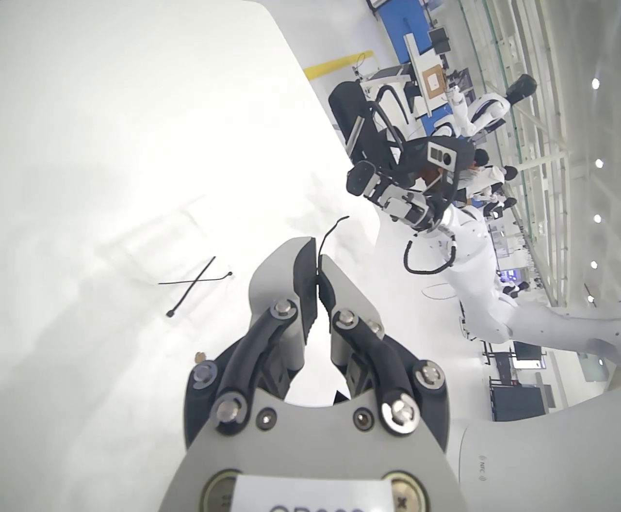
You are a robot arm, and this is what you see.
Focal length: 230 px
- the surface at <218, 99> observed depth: 0.311 m
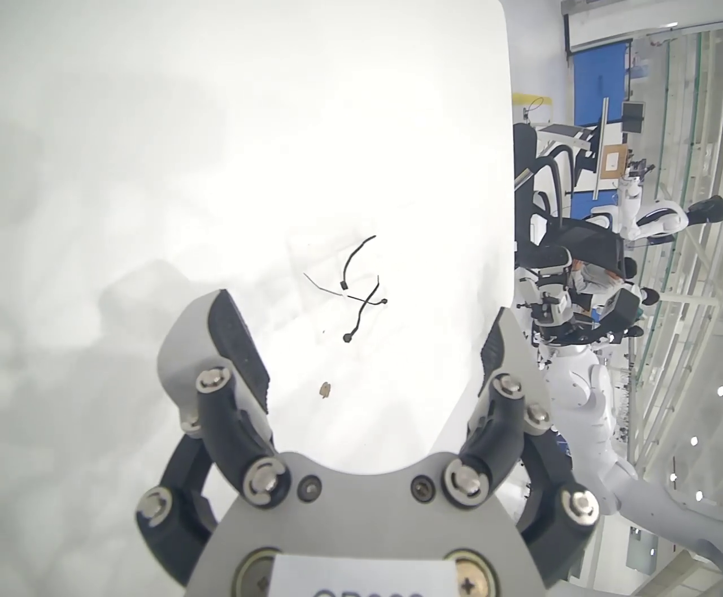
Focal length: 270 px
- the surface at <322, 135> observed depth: 0.182 m
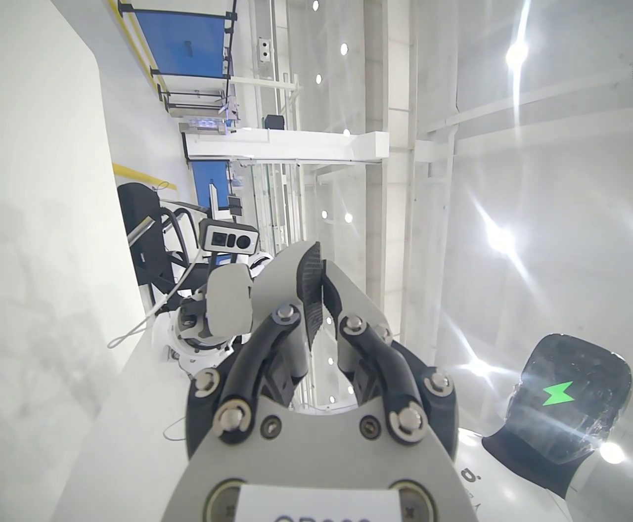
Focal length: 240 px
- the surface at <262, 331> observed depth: 0.085 m
